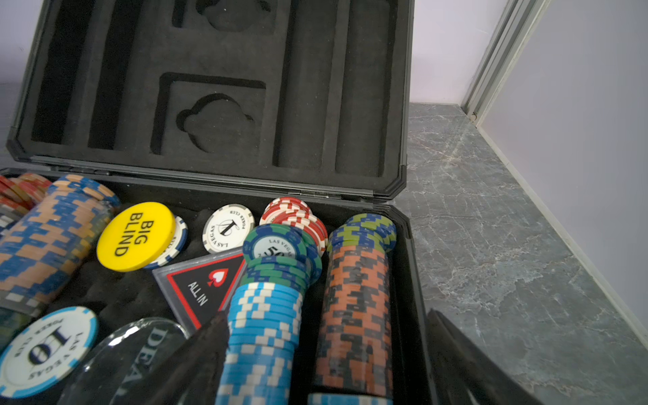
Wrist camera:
forward distance from the jaw tips along the tool axis to the lid near x=264, y=97:
0.15 meters.
the lid near x=264, y=97 vertical offset from gripper line, end-effector frame:
Up 0.07 meters.
the lid near x=264, y=97 sideways correction:
Left 0.05 meters.
